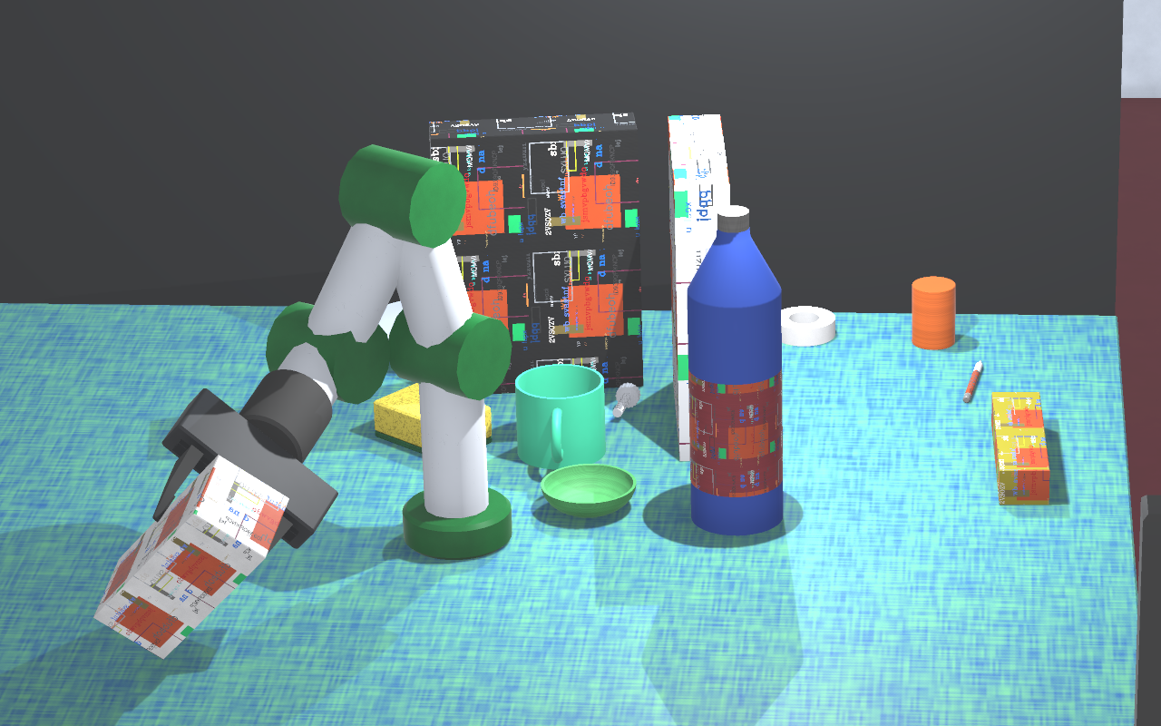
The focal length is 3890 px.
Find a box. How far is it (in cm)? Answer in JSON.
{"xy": [552, 237], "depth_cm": 395.0}
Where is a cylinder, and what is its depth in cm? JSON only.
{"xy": [933, 313], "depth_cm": 407.2}
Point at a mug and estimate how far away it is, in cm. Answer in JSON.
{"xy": [560, 416], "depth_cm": 379.2}
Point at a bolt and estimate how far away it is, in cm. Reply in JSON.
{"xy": [626, 398], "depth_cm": 395.2}
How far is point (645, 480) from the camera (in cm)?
380.4
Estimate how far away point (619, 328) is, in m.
3.993
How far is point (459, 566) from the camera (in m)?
3.637
